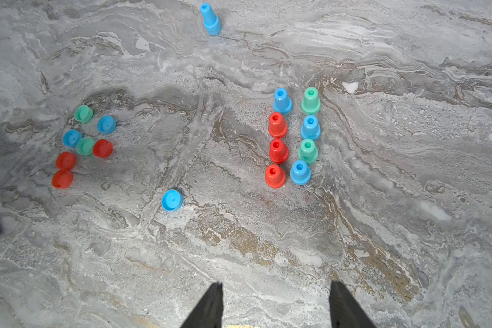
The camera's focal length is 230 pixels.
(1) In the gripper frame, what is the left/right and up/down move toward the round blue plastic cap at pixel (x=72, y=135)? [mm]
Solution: 319 mm left and 25 mm down.
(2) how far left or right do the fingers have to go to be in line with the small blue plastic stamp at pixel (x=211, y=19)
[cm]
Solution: 10.8 cm left.
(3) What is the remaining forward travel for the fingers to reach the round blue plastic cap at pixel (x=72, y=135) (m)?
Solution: 0.266 m.
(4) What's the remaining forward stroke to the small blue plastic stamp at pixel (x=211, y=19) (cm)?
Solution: 34.9 cm.
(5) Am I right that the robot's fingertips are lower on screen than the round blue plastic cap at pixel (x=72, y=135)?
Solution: Yes.
